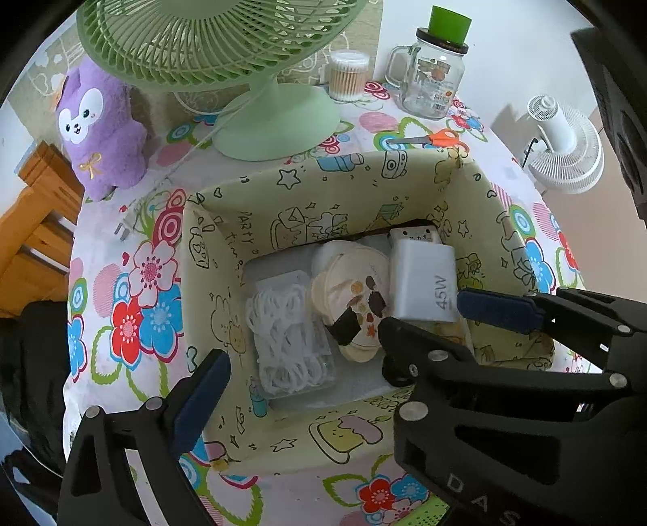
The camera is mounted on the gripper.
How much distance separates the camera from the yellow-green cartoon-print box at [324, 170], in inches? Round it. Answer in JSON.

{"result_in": 5}

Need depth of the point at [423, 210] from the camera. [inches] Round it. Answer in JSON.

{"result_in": 8}

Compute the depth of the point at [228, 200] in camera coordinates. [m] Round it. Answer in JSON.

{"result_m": 0.13}

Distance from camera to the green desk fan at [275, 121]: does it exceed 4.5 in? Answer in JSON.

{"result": true}

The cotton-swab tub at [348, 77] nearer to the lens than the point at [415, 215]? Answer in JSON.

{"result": false}

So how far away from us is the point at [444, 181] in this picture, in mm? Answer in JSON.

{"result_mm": 161}

